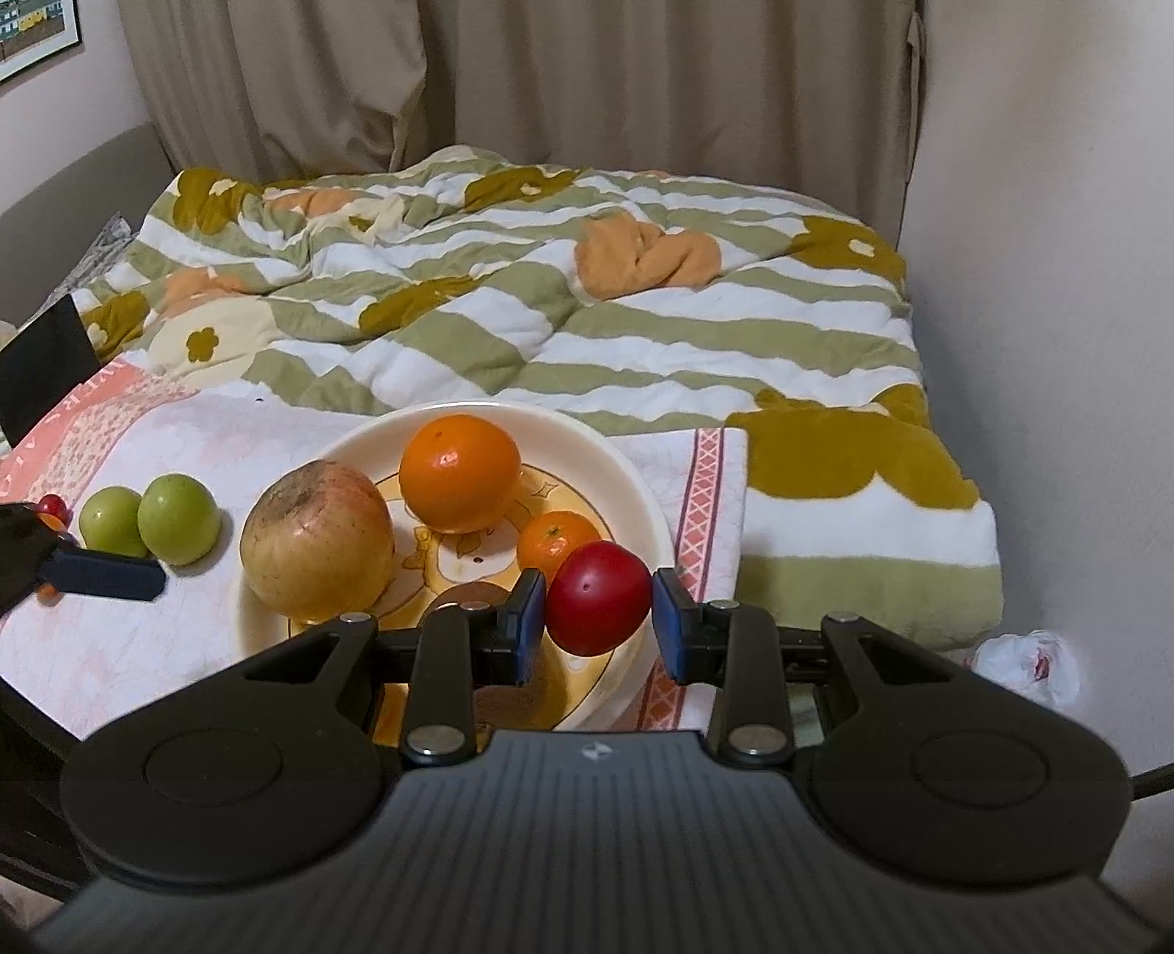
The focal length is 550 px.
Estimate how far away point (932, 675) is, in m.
0.068
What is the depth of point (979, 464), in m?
0.686
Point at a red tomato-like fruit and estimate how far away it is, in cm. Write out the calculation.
Location: (601, 594)
Edges: (567, 651), (627, 551)
Apparent size = sqrt((627 - 567)**2 + (651 - 551)**2) = 117 px
Physical size ~ 3.1 cm
Distance = focal length * physical size / apparent size = 550 * 3.1 / 117 = 14.6 cm
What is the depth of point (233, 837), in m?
0.034
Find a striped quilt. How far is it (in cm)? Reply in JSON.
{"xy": [633, 303], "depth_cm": 75.0}
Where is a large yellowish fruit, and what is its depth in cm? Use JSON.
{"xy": [315, 541], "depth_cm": 19.2}
